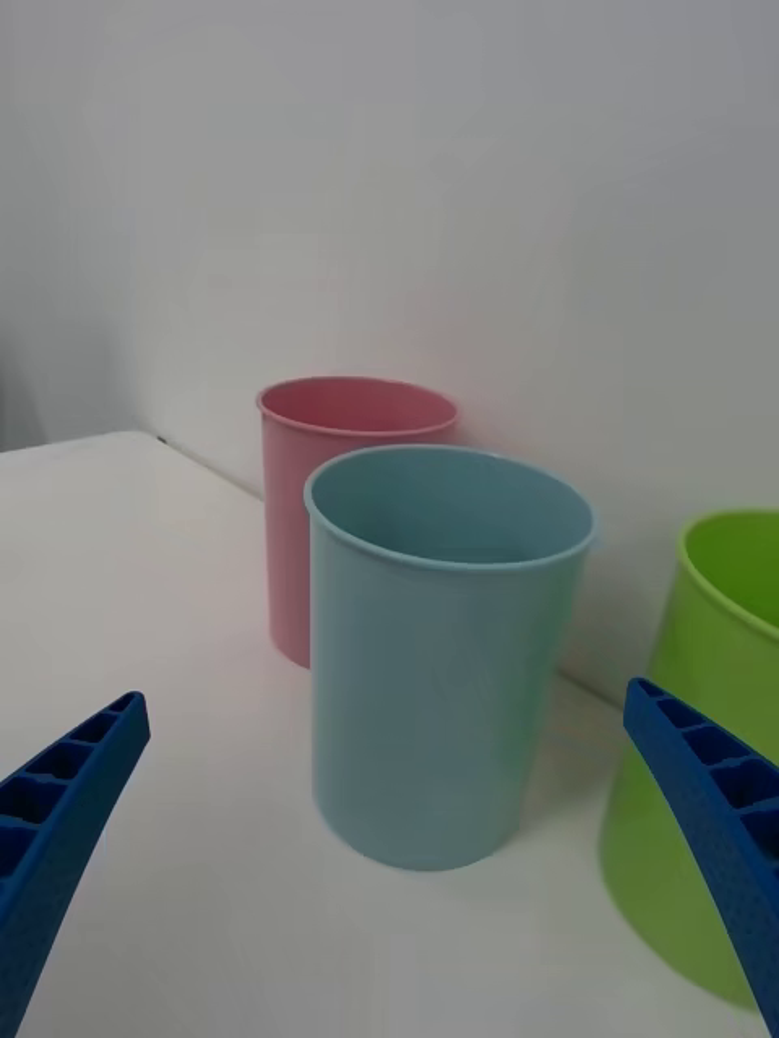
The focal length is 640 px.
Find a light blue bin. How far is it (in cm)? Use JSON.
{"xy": [438, 618], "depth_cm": 30.3}
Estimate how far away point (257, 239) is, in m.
0.70
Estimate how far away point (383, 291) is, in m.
0.59
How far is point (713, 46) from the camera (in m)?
0.36
